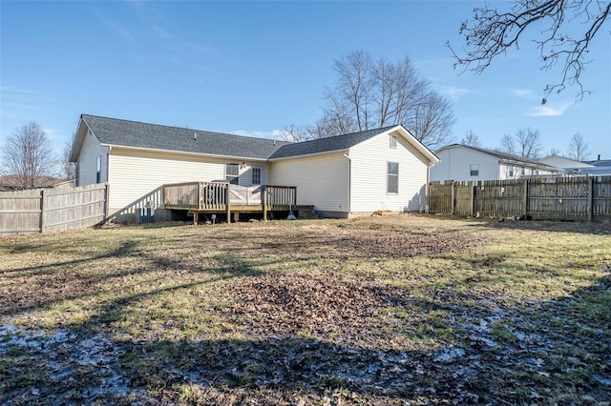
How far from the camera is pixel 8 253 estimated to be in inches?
308

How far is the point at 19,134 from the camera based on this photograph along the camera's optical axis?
30.6 metres

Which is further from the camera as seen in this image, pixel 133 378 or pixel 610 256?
pixel 610 256

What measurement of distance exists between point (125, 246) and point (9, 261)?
2191mm

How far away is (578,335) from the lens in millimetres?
3334

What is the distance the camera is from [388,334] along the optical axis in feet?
11.1

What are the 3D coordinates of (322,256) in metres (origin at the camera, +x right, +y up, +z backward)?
(0.34, -1.11, -7.13)

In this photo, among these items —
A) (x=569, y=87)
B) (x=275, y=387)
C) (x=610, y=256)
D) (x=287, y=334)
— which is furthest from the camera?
(x=610, y=256)

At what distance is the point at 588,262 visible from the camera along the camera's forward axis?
647 cm

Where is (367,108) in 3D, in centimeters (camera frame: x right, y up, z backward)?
(602, 928, -3394)

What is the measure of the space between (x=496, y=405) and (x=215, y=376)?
1956 millimetres

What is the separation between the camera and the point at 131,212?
15234 mm

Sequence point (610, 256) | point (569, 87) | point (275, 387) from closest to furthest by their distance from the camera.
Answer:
point (275, 387) → point (569, 87) → point (610, 256)

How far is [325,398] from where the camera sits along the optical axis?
2320 millimetres

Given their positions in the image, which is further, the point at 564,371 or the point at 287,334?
the point at 287,334

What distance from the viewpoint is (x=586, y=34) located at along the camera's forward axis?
465 cm

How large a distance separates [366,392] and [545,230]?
1199 centimetres

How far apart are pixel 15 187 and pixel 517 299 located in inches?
1426

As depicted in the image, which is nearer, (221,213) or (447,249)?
(447,249)

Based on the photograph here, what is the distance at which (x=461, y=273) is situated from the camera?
5762 mm

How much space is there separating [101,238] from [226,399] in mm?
9278

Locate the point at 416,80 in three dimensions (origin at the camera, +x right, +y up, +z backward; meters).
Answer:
(10.89, 12.01, -34.00)

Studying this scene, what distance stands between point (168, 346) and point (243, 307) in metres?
1.13
